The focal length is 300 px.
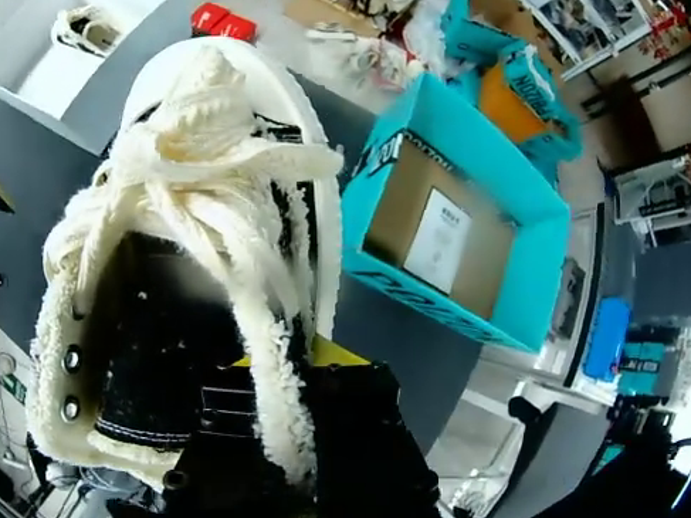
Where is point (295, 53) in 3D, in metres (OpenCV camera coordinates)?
(-0.219, -1.019, 1.222)

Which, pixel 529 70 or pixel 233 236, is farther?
pixel 529 70

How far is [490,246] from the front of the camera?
1.885 ft

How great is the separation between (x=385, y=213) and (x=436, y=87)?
0.222m

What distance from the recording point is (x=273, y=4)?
3.907 ft

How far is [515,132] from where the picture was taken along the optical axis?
1354 mm

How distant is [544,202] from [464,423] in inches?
58.97

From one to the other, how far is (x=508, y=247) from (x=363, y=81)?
3.791ft

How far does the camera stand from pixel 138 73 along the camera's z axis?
310mm

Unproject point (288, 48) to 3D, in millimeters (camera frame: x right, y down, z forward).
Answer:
(-254, -1044, 1210)

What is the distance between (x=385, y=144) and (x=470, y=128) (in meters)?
0.171

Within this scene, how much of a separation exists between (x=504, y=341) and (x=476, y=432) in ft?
5.154

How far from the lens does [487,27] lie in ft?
3.151

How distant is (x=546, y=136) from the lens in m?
1.331

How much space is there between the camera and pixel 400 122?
354mm

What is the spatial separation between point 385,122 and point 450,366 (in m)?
0.458

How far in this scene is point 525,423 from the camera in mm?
843

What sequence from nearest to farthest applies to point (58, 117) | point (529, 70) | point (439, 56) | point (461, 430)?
point (58, 117)
point (529, 70)
point (439, 56)
point (461, 430)

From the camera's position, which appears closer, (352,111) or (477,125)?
(477,125)

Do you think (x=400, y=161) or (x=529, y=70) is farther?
(x=529, y=70)

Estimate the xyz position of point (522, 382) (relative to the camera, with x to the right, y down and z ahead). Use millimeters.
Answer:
(885, 618, 1196)

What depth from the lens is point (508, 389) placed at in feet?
4.093

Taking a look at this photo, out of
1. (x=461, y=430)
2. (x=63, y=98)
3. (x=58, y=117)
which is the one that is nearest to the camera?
(x=58, y=117)
